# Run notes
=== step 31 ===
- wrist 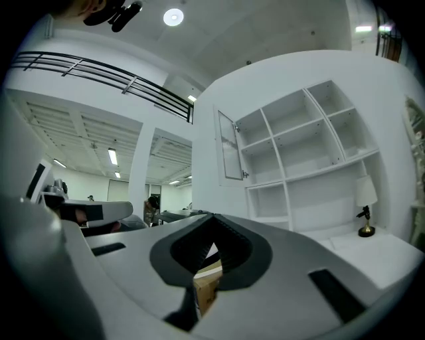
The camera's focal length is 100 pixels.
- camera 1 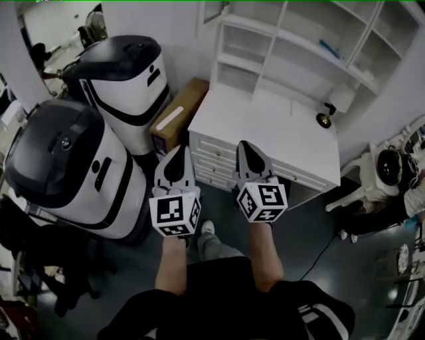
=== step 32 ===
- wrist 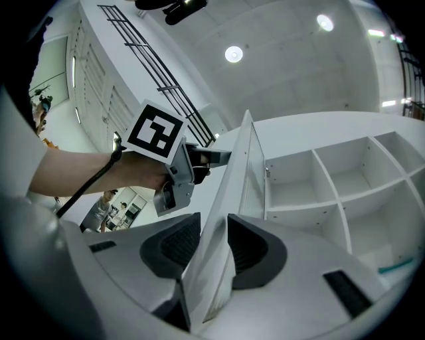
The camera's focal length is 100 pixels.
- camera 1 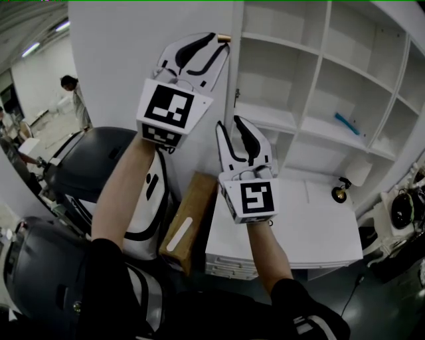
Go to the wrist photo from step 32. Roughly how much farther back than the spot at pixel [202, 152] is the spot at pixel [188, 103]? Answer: roughly 2.01 m
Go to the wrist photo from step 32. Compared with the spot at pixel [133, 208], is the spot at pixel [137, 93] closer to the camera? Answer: yes
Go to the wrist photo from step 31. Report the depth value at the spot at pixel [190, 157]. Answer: roughly 3.21 m
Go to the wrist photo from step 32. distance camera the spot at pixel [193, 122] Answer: roughly 2.30 m
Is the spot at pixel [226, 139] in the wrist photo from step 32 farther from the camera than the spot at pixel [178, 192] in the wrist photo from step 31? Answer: no
